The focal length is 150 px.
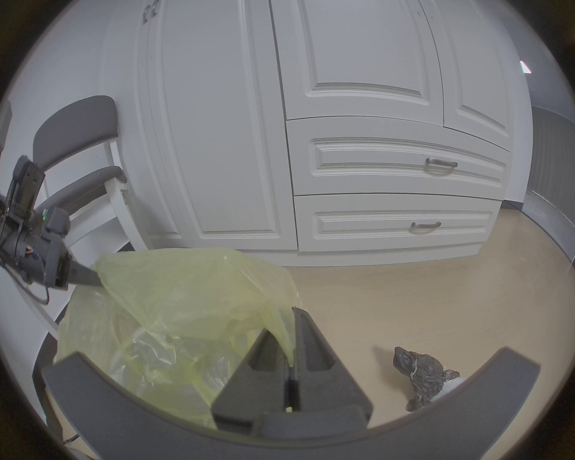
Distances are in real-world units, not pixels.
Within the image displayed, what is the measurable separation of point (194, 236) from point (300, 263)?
0.401 metres

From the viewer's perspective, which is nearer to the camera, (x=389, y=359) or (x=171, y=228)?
(x=389, y=359)

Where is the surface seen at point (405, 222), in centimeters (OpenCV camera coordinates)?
(34.3, -2.1, 38.2)

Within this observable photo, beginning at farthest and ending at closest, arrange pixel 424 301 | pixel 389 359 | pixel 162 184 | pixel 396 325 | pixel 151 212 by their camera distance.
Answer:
pixel 151 212 > pixel 162 184 > pixel 424 301 > pixel 396 325 > pixel 389 359

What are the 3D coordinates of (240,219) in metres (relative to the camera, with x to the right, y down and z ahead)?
(-0.140, -0.034, 0.458)

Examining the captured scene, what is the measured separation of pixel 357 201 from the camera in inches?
14.80

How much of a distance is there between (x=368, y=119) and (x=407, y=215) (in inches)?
10.92

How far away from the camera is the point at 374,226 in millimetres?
405

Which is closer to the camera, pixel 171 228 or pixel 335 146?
pixel 335 146

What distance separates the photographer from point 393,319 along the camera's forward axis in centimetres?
31.9

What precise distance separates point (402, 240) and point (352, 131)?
0.350 m

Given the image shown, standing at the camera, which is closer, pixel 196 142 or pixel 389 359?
pixel 389 359

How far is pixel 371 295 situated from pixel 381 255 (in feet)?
0.468

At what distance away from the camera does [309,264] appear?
52.8 centimetres

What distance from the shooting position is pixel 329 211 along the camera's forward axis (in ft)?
1.323

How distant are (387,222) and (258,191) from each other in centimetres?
36.9

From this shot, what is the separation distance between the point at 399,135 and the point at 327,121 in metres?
0.171

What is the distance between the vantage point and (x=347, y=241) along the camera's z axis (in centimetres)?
44.2

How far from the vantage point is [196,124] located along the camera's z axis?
1.053ft

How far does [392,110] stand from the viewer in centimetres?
25.0

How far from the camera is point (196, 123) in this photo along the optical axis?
0.320m

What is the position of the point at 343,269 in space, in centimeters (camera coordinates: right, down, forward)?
(19.3, 13.4, 50.0)

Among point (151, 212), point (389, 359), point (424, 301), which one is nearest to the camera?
point (389, 359)
